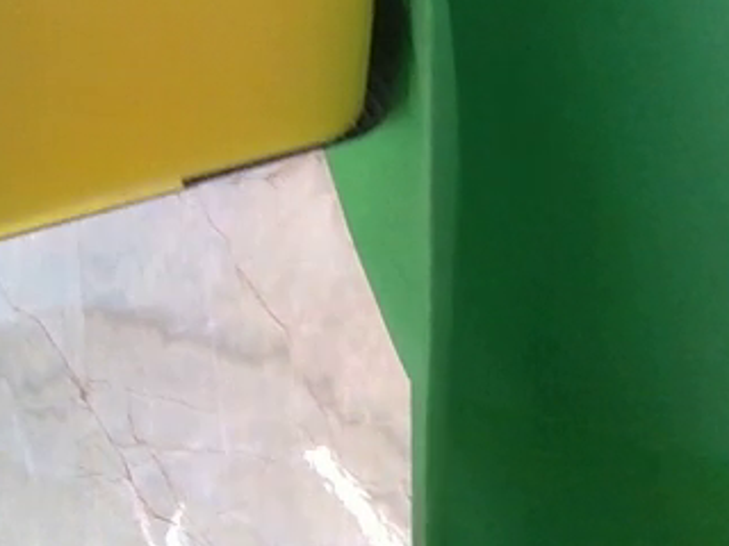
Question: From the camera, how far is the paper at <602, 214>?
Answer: It's about 8.9 centimetres away.

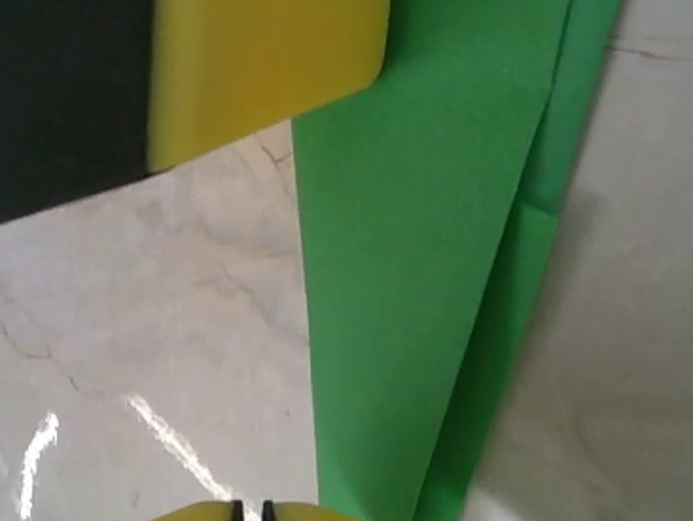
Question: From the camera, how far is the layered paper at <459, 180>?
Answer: It's about 10.0 centimetres away.

